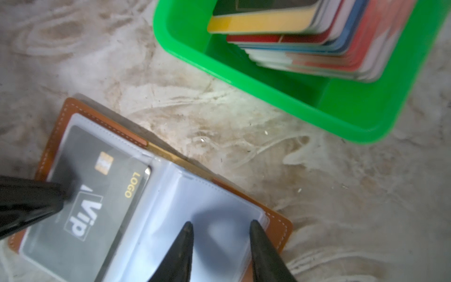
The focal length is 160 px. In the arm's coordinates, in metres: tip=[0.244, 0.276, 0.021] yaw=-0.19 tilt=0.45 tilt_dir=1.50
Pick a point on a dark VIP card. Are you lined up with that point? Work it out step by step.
Dark VIP card: at (71, 243)
Spot straight below the gripper: (223, 228)
Offset right in the picture: about -0.095 m
Offset up in the picture: about -0.010 m
Picture right, in the arm's axes = (cos(yaw), sin(yaw)) = (cos(-0.19), sin(-0.19)) = (0.982, -0.189)
Picture up, in the arm's axes = (-sin(yaw), cos(yaw)) = (0.189, 0.982)
Move = offset right * picture right + offset up * picture up = -0.095 * (0.982, -0.189) + (-0.010) * (0.189, 0.982) = (-0.095, 0.008) m
Goal = tip + move = (0.244, 0.276) + (-0.095, 0.008) = (0.149, 0.284) m
Distance to move = sqrt((-0.095)^2 + 0.008^2) = 0.095 m
Lined up (within 0.02 m)? 0.095 >= 0.02, so no
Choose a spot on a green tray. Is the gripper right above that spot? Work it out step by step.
Green tray: at (353, 109)
Spot straight below the gripper: (223, 228)
Offset right in the picture: about 0.058 m
Offset up in the picture: about 0.064 m
Picture right, in the arm's axes = (cos(yaw), sin(yaw)) = (cos(-0.19), sin(-0.19)) = (0.982, -0.189)
Picture up, in the arm's axes = (-sin(yaw), cos(yaw)) = (0.189, 0.982)
Move = offset right * picture right + offset up * picture up = 0.058 * (0.982, -0.189) + 0.064 * (0.189, 0.982) = (0.069, 0.052) m
Goal = tip + move = (0.244, 0.276) + (0.069, 0.052) = (0.313, 0.328) m
Distance to move = sqrt(0.069^2 + 0.052^2) = 0.086 m
Lined up (within 0.02 m)? 0.086 >= 0.02, so no
